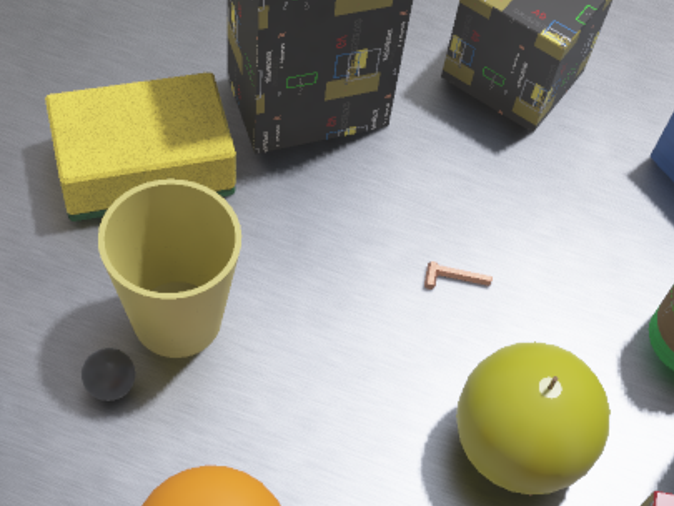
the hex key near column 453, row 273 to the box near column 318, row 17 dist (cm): 16.2
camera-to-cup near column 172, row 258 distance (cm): 60.6
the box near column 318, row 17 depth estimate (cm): 59.3
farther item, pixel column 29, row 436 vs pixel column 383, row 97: pixel column 383, row 97
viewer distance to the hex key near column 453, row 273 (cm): 63.8
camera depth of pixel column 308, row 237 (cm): 65.0
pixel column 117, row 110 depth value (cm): 63.6
